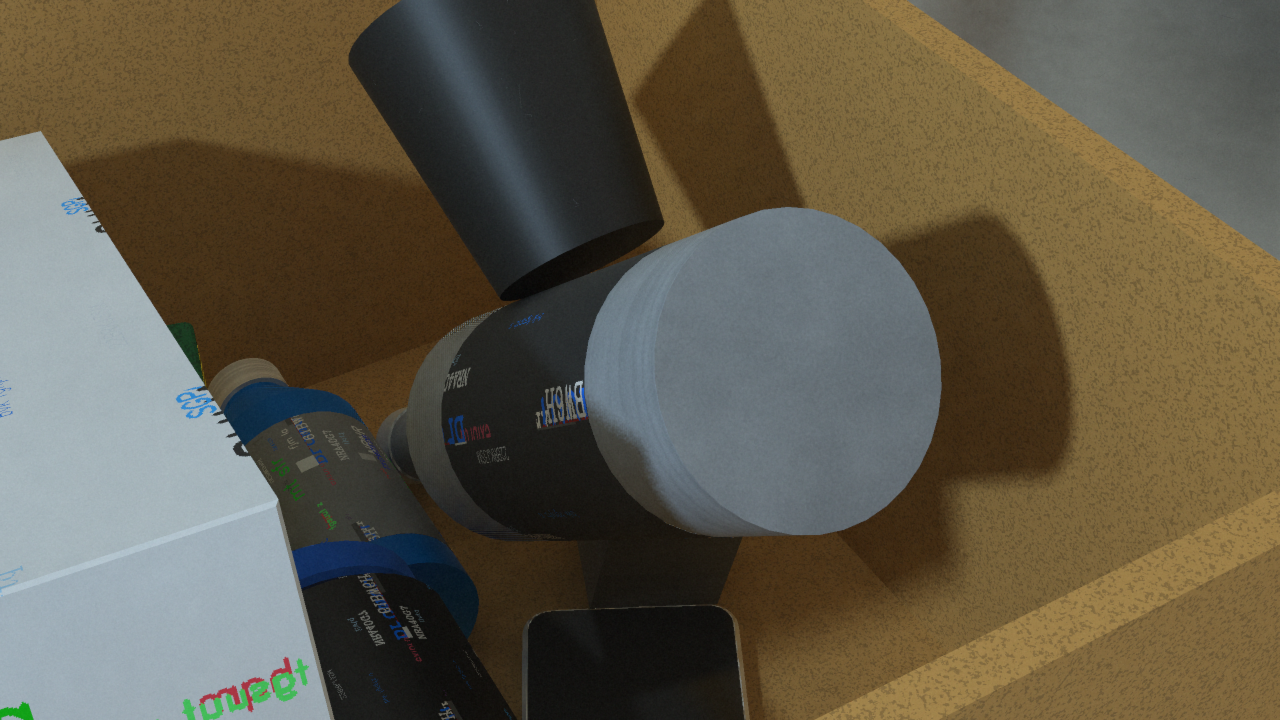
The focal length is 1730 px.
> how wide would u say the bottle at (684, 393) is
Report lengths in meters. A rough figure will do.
0.07
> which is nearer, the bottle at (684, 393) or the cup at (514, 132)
bottle
